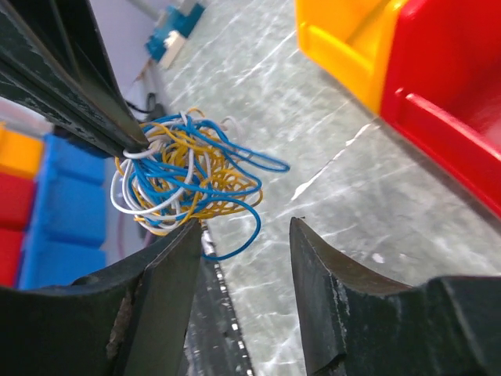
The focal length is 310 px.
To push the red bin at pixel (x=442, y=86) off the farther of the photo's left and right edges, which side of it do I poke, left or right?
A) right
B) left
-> A
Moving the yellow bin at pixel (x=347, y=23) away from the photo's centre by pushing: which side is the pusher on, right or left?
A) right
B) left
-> B
